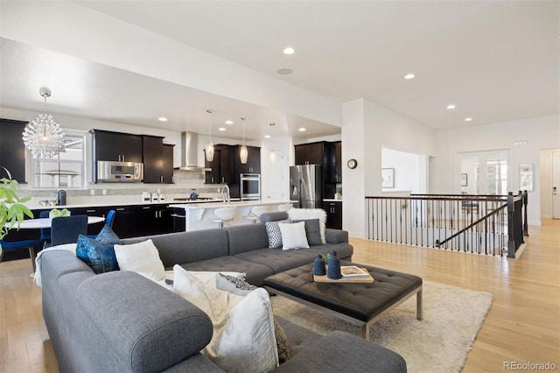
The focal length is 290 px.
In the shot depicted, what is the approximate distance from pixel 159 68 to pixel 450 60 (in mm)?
4256

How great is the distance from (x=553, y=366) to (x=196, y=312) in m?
2.43

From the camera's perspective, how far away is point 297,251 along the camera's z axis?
351 cm

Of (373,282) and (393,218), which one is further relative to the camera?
(393,218)

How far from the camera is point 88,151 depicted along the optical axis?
6172mm

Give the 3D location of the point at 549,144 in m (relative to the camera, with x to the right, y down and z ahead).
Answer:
(7.33, -1.13, 7.86)

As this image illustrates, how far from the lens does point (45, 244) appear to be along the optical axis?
3.80 meters

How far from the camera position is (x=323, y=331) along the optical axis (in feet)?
7.69

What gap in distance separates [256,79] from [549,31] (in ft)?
13.1

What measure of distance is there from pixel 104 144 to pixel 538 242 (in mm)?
9002

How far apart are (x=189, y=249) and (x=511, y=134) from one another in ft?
31.7

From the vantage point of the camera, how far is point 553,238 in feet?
19.8

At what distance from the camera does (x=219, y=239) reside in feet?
10.9

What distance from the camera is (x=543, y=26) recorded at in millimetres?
3545

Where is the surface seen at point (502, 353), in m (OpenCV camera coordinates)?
(1.58, 1.18, 2.05)

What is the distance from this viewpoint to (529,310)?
271cm

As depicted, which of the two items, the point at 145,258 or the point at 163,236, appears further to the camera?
the point at 163,236

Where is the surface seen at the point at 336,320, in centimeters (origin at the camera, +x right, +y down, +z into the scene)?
(49, 117, 254)

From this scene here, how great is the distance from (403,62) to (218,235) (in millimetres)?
3816

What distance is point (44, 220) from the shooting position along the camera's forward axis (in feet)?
13.3

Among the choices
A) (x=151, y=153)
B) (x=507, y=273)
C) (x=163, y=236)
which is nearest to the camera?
(x=163, y=236)

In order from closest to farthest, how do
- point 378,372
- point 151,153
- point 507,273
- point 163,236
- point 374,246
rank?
point 378,372, point 163,236, point 507,273, point 374,246, point 151,153

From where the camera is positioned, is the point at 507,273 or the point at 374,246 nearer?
the point at 507,273
